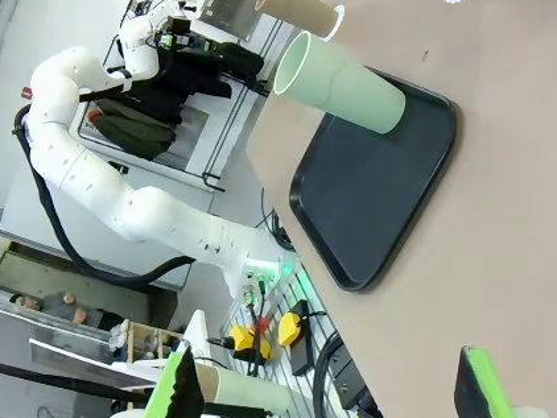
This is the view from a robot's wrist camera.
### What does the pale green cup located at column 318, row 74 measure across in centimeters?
7.3 cm.

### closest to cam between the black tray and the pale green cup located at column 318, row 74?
The pale green cup.

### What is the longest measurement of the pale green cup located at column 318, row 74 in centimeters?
17.1 cm.

